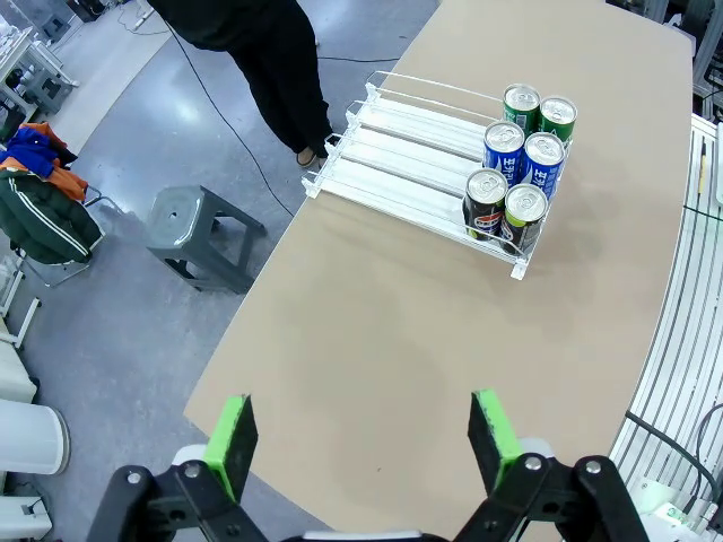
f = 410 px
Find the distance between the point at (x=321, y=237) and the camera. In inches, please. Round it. 26 inches
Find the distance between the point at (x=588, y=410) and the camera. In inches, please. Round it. 19 inches
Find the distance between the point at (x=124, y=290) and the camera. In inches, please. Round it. 73 inches
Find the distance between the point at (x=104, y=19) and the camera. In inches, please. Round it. 139 inches
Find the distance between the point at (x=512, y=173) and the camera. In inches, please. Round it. 20 inches
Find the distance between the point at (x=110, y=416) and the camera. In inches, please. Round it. 64 inches
